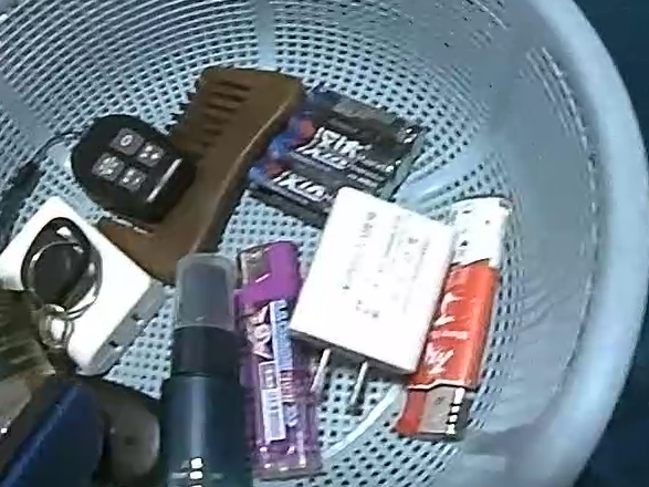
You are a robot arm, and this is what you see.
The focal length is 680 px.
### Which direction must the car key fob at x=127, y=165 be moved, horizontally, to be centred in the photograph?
Right.

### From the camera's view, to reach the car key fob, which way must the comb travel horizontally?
Left.

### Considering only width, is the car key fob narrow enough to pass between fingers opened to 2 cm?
No.

